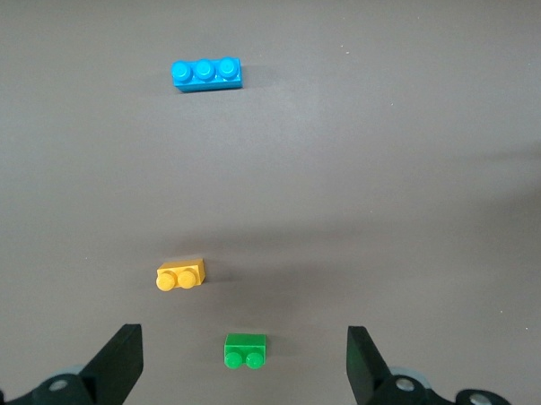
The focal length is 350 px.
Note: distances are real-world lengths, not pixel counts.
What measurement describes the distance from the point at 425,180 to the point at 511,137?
0.146 meters

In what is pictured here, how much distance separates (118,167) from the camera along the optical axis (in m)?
0.532

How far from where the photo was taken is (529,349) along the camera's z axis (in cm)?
57.5

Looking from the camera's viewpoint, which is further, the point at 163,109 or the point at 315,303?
the point at 315,303

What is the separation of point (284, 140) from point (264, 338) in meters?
0.316

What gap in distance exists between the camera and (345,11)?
50.8cm

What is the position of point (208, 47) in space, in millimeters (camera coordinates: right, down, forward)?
(-92, -229, 512)

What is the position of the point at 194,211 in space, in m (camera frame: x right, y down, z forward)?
(-0.119, 0.013, 0.541)

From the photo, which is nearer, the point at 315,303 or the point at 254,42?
the point at 254,42

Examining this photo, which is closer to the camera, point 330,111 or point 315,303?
point 330,111

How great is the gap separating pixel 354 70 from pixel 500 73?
22.0cm

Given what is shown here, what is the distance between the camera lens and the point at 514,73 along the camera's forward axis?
521 mm

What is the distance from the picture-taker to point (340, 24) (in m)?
0.510

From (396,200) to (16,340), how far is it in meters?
0.656

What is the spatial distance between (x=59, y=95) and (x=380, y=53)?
0.486m

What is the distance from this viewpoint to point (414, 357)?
57.5cm

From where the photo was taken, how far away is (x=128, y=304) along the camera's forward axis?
22.00 inches

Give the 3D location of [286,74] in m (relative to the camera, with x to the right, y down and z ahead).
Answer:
(0.024, -0.191, 0.518)

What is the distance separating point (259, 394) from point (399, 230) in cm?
35.8

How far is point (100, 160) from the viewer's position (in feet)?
1.740

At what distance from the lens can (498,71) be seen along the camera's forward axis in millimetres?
520
